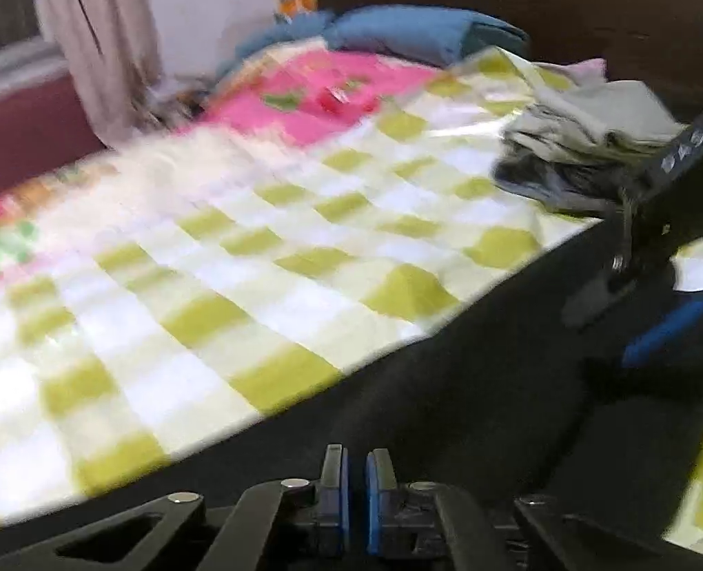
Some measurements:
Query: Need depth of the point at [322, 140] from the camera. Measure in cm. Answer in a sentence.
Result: The point at [322, 140] lies at roughly 75 centimeters from the camera.
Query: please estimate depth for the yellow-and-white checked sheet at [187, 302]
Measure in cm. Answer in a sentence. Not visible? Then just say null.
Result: The camera's distance to the yellow-and-white checked sheet at [187, 302] comes out to 40 centimeters.
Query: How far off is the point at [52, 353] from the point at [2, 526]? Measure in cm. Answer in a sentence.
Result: Taking depth into account, the point at [2, 526] and the point at [52, 353] are 19 centimeters apart.
